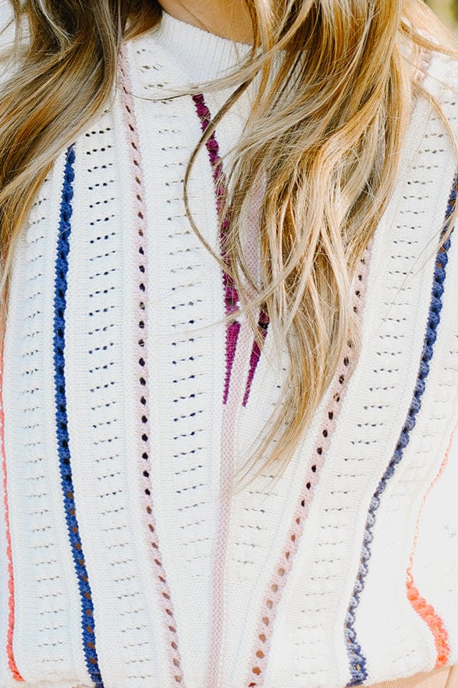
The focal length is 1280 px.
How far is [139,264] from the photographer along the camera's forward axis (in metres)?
1.37

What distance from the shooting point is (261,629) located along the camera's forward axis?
1.34 meters

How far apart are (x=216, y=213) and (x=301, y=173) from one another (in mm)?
101

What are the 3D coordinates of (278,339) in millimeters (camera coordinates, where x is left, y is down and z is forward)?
(-52, -5, 1358)

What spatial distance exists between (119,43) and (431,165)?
0.38 m

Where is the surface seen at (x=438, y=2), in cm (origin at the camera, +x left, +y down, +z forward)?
(-587, -957, 3696)

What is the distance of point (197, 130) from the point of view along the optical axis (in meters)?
1.43

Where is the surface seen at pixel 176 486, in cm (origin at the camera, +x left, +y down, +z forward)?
(6, 15, 134)

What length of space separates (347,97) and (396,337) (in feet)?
0.90

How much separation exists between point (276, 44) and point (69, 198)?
29cm

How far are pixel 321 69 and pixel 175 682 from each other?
0.70 metres

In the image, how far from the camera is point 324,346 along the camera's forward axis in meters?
1.35

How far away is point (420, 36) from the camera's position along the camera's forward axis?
1.53 meters

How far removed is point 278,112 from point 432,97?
0.18 m

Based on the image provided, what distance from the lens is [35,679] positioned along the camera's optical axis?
1380mm

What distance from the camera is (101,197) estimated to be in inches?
54.6

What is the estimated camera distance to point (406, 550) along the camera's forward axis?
1452mm

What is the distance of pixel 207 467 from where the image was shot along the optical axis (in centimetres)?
134
